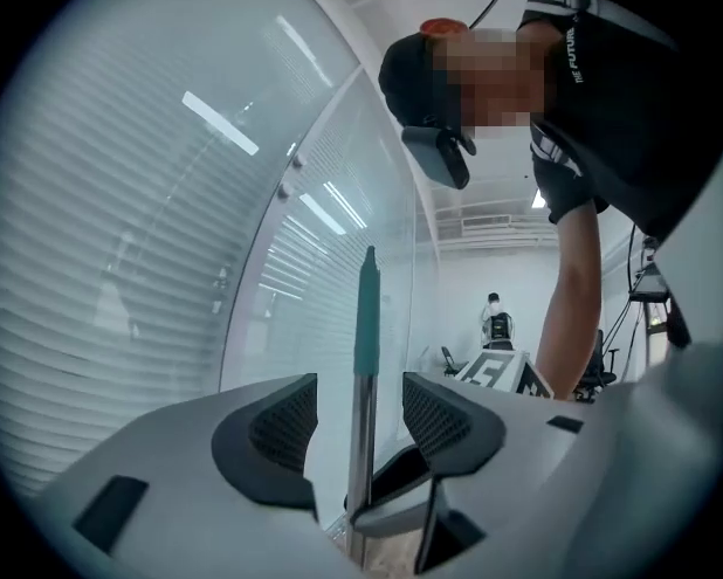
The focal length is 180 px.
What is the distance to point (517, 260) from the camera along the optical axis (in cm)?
298.2

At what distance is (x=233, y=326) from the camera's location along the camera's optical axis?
246 mm

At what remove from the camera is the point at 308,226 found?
0.397 meters

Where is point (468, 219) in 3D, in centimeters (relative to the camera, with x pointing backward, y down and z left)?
(-295.4, -134.8, -204.9)

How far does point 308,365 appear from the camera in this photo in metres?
0.396

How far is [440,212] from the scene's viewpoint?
320.9 cm

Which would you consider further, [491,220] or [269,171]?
[491,220]

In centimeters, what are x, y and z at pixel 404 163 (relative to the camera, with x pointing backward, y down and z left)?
(-125.4, -104.4, -35.1)

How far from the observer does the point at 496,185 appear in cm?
220.1

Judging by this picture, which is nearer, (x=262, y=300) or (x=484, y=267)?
(x=262, y=300)

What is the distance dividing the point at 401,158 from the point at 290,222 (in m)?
1.330

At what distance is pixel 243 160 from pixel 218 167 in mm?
55

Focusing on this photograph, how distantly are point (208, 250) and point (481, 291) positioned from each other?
154.70 inches

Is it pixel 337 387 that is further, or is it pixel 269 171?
pixel 337 387

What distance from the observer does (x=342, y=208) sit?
1.701 feet

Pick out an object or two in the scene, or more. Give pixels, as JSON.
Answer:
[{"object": "shaft", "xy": [362, 456]}]

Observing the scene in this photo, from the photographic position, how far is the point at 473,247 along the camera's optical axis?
10.386ft

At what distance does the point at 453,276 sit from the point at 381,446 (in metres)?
3.392
